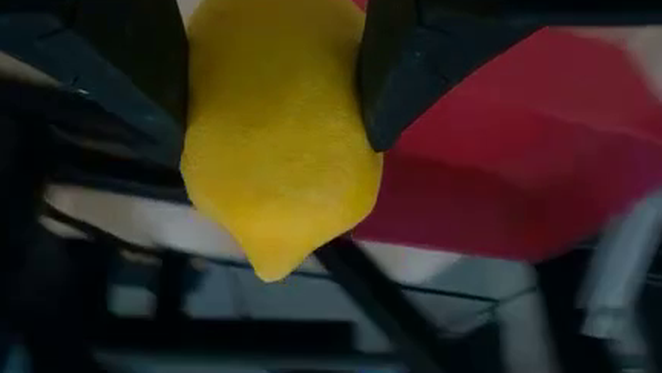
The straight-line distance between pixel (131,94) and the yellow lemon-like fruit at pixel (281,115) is 2.6 cm.
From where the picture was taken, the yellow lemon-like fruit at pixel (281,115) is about 9.1 cm away.
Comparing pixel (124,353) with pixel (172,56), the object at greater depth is pixel (124,353).
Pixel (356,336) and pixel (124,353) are 21.8 cm apart.
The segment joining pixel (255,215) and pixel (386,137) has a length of 3.0 cm.
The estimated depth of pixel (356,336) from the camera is 48.4 cm.
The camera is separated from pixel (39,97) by 25.7 cm.
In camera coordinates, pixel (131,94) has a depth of 7.8 cm.
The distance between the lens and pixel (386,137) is 9.9 cm.
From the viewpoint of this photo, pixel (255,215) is 9.5 cm away.
